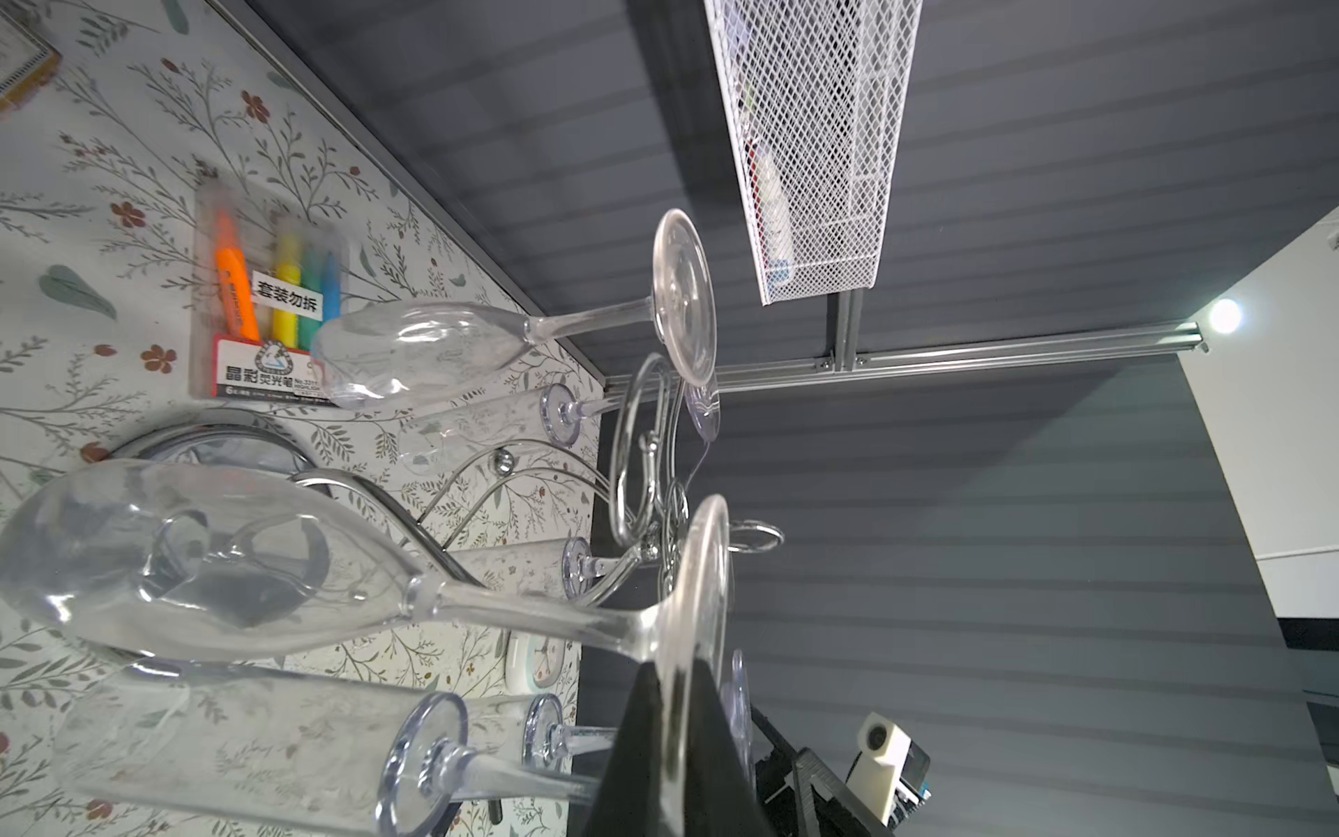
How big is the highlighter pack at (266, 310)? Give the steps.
Real span: about 12.9 cm
Endpoints: (261, 400), (272, 215)
Span in the image = sqrt((272 - 261)^2 + (400 - 215)^2) = 185 px
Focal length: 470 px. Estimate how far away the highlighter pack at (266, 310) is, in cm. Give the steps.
Depth = focal length * real span / span in the image = 470 * 12.9 / 185 = 32.8 cm
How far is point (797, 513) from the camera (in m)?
0.802
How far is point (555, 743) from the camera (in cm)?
24.9
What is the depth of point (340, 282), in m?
0.403
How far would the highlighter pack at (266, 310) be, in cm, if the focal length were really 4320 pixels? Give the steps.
Depth = focal length * real span / span in the image = 4320 * 12.9 / 185 = 301.2 cm
